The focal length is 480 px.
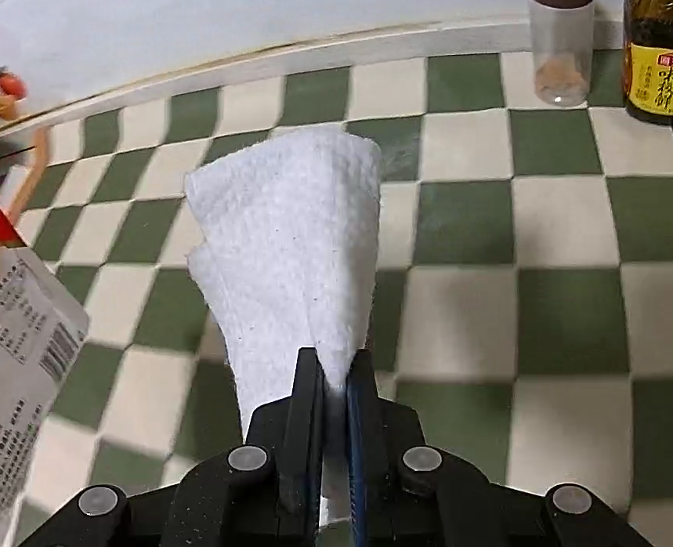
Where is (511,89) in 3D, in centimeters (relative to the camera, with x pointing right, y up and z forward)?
(16.5, 17.0, 40.7)

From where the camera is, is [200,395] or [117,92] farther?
[117,92]

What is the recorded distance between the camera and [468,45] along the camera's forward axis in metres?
0.434

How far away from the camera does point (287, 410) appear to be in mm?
98

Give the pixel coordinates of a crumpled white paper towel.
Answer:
(294, 241)

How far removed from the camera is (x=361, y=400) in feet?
0.323

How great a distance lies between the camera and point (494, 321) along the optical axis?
30.8cm

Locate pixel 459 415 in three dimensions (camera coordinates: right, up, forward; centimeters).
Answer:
(7.5, -8.8, 28.3)

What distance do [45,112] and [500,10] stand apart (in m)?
0.636

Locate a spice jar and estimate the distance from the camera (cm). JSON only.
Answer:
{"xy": [559, 29], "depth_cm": 32.4}

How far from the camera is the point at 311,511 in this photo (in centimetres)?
7.2

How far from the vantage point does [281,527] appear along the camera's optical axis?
2.66 inches

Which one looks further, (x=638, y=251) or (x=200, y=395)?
(x=200, y=395)

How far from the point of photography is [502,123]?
0.391 metres

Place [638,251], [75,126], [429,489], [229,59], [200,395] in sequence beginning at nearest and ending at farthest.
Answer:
[429,489], [638,251], [200,395], [229,59], [75,126]

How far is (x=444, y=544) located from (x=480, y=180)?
0.343 metres

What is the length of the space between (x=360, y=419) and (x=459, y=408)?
21.4 centimetres

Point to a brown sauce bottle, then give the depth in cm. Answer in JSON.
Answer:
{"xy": [665, 20], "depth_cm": 26.3}

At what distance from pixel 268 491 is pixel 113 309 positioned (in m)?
0.391

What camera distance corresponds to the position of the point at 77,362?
39.4cm
